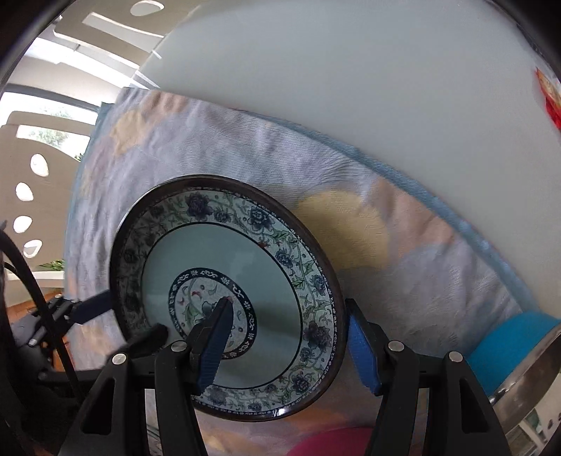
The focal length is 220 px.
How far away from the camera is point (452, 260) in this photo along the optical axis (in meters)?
0.109

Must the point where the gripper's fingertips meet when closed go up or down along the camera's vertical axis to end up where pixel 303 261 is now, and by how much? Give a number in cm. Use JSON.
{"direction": "up", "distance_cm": 2.8}

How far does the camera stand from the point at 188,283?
13.5cm

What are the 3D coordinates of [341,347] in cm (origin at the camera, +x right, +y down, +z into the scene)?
(3.3, 5.6, 10.6)

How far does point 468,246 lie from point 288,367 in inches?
5.75

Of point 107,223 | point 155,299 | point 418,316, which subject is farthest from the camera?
point 107,223

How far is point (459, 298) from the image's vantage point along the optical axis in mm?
104

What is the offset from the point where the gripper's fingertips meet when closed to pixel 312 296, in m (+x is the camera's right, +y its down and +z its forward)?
(0.016, -0.008, -0.013)

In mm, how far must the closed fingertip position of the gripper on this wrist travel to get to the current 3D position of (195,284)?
60

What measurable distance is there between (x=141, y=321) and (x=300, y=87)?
0.216 m

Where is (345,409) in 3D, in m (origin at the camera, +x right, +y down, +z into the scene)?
(0.050, 0.129, 0.130)

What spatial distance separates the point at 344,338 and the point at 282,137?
0.130 meters

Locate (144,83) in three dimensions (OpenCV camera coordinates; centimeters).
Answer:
(-15.6, -18.5, 15.6)

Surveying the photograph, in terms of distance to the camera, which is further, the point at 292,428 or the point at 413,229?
the point at 292,428

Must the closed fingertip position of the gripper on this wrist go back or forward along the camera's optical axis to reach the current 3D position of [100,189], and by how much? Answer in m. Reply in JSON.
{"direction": "forward", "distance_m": 0.055}

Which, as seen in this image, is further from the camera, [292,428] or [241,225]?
[292,428]

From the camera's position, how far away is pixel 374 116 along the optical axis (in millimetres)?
117

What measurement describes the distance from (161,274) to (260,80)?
163 mm

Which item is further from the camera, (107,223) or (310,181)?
(107,223)

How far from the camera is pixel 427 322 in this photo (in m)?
0.110

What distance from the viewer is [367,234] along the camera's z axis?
122mm

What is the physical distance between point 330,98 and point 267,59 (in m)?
0.067

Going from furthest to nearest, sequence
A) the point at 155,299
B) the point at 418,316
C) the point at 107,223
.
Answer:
the point at 107,223 > the point at 155,299 > the point at 418,316

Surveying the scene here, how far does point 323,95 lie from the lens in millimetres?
123

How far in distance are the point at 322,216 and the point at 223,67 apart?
0.154m

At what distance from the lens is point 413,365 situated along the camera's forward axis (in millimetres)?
59

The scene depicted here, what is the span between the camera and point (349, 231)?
0.409ft
